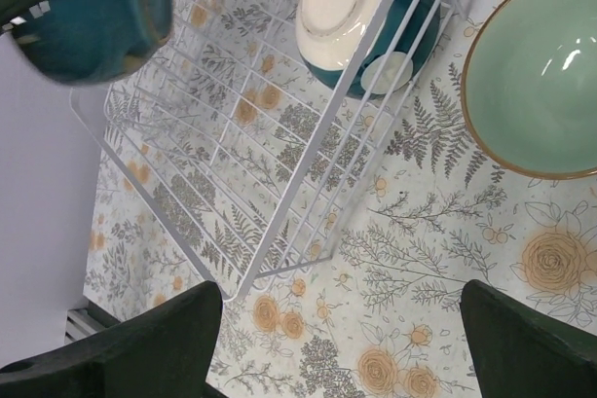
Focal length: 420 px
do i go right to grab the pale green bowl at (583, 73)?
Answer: Yep
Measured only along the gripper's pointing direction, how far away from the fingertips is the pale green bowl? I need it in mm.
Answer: 173 mm
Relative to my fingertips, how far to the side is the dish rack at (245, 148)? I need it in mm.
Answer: Left: 112 mm
